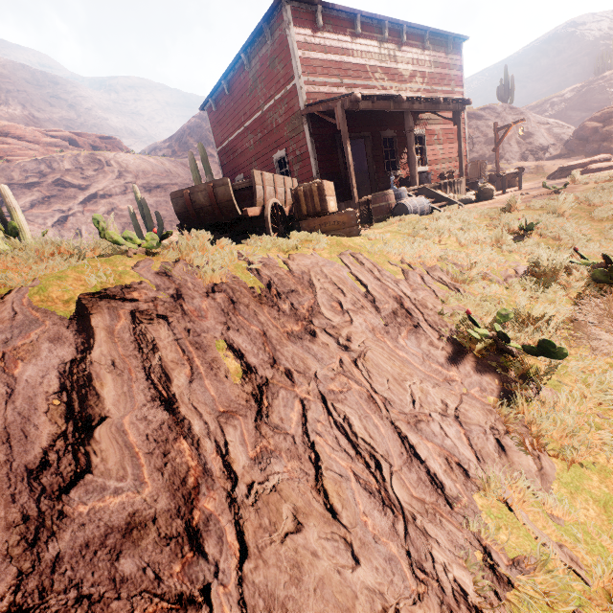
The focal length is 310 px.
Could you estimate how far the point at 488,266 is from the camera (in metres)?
4.36

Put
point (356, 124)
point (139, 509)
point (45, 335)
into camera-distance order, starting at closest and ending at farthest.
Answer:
point (139, 509), point (45, 335), point (356, 124)

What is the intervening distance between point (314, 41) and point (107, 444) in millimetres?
12839

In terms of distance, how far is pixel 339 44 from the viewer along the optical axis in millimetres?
10664

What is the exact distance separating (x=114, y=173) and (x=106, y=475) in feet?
133

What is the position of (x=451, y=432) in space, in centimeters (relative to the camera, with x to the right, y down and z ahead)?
(117, 102, 247)

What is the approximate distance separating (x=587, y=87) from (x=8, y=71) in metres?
113

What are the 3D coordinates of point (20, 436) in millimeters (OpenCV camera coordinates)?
(-1141, 518, 1223)

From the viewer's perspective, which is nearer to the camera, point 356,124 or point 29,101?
point 356,124

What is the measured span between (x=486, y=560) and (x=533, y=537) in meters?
0.40

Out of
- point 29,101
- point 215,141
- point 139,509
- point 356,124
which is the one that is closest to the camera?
point 139,509

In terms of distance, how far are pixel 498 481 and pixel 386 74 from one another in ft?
47.5

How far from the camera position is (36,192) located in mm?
30688

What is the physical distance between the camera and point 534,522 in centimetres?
201

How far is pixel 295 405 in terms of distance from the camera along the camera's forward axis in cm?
209

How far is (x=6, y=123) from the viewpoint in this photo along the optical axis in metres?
36.8

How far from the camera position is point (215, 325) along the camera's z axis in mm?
2250

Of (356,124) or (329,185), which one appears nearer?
(329,185)

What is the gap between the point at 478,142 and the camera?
28.8 m

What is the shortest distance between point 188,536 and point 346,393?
137cm

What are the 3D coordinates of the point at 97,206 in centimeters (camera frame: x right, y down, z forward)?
(-2130, -1018, 3119)

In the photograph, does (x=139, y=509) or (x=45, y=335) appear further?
(x=45, y=335)

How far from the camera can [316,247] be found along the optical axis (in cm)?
426
